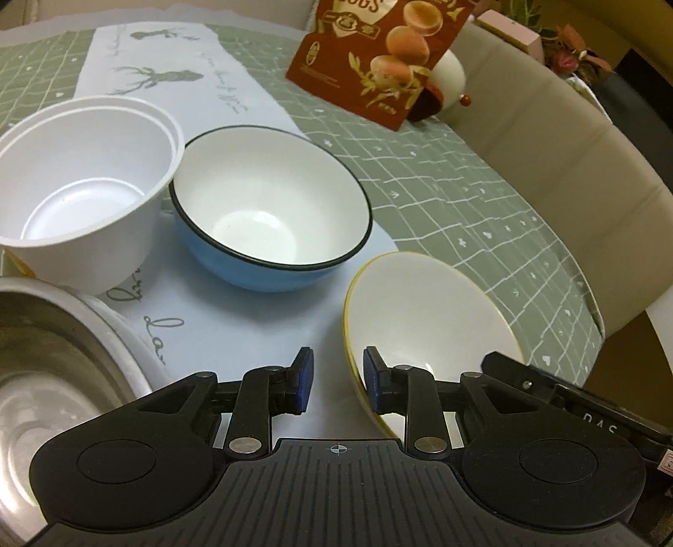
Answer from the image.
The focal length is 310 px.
* **depth to the spot at column 247, row 334:** 0.196 m.
* **camera-nearest of the blue enamel bowl at pixel column 269, row 211 and the spot at column 516, row 154:** The blue enamel bowl at pixel column 269, row 211.
* **the spot at column 490, row 202 to the blue enamel bowl at pixel column 269, row 211 straight line:** 0.469 m.
* **the spot at column 454, row 349 / the spot at column 295, row 123 distance:** 0.356 m.
